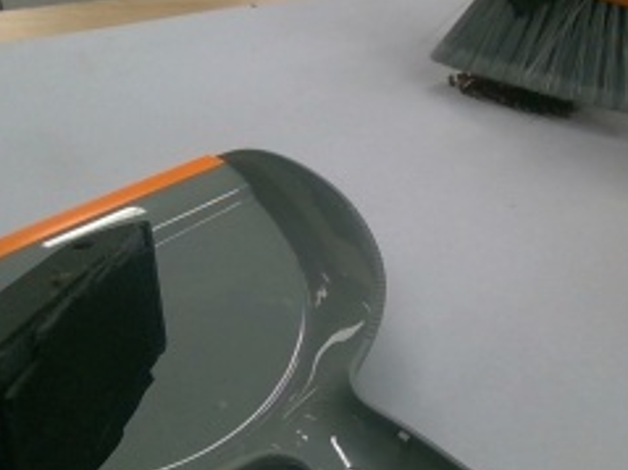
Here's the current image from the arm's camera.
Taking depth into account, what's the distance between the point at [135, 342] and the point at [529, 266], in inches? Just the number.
8.1

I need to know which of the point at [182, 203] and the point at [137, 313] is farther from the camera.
point at [182, 203]

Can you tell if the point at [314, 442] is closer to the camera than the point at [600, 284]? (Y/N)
Y

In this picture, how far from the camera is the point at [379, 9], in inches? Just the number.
19.4

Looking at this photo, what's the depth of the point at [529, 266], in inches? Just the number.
9.8

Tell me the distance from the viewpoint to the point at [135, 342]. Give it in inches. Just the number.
3.3

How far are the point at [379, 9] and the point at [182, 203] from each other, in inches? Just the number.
12.7

